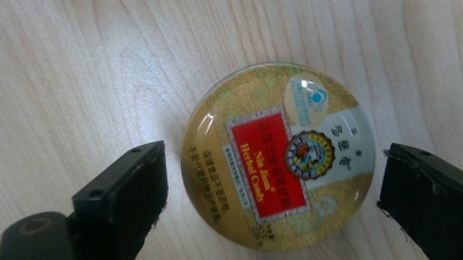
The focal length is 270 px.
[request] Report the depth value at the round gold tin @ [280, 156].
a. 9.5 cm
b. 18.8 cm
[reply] a
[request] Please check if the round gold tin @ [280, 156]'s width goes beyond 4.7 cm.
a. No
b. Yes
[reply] b
